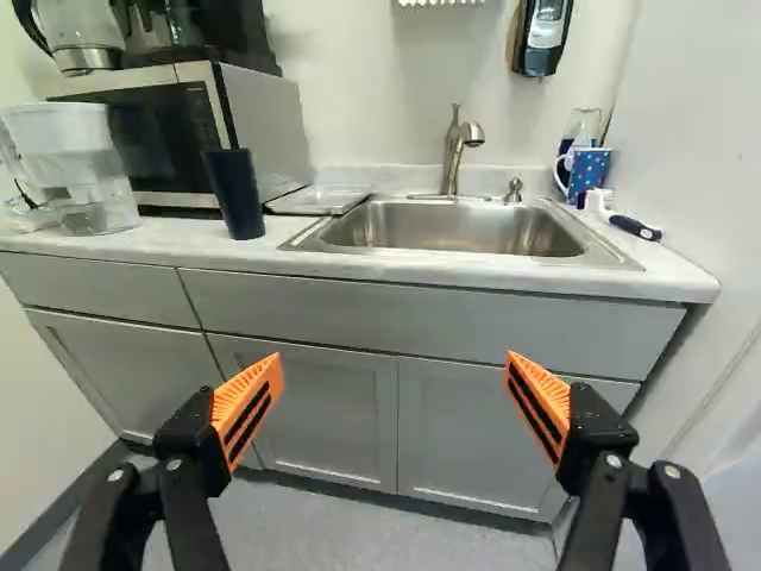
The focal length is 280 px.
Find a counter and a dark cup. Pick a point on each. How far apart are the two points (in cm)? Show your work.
Counter: at (453, 276), depth ≈ 47.2 cm
Dark cup: at (236, 193), depth ≈ 53.9 cm
Gap across the image ≈ 43.7 cm
Depth gap = 53.9 - 47.2 = 6.7 cm
Straight-line distance = sqrt(gap across the image^2 + depth gap^2) = sqrt(43.7^2 + 6.7^2) = 44.2 cm
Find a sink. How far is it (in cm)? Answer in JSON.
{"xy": [475, 226], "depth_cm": 86.1}
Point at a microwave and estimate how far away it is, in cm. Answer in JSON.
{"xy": [149, 137], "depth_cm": 63.3}
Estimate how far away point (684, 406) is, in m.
0.45
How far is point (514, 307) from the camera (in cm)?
47.5
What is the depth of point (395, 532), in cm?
80.9
